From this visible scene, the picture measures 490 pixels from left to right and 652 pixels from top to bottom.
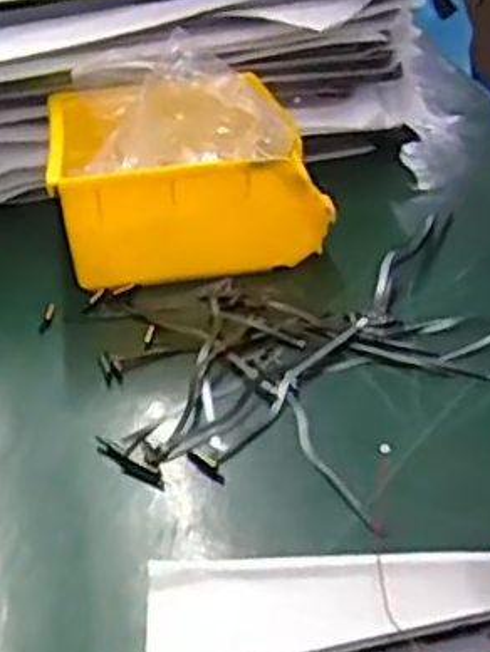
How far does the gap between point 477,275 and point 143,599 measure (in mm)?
246

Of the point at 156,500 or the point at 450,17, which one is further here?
the point at 450,17

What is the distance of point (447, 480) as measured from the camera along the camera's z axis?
0.387 meters

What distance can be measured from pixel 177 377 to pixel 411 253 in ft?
0.470

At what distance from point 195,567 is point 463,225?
0.278 meters

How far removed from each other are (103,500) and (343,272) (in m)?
0.189

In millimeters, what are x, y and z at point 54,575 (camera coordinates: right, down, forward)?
(-71, 93, 357)

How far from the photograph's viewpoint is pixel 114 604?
0.347m

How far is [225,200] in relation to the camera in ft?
1.538

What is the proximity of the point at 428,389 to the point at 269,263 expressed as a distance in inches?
4.42

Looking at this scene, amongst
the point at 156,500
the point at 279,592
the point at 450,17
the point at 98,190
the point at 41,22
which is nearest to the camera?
the point at 279,592

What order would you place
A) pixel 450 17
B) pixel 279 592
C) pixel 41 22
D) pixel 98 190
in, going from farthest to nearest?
pixel 450 17
pixel 41 22
pixel 98 190
pixel 279 592

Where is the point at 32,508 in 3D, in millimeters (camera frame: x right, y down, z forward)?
(-86, 74, 386)

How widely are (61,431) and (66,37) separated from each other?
22.4cm

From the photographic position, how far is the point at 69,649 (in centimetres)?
33.3

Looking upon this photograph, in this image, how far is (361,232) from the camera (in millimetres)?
548

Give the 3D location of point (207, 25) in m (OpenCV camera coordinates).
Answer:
(-0.021, -0.167, 0.527)

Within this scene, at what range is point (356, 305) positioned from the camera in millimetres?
485

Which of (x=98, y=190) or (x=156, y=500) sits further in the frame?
(x=98, y=190)

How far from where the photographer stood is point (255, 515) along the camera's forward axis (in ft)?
1.229

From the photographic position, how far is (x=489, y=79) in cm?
163.1

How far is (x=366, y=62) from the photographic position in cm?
56.8
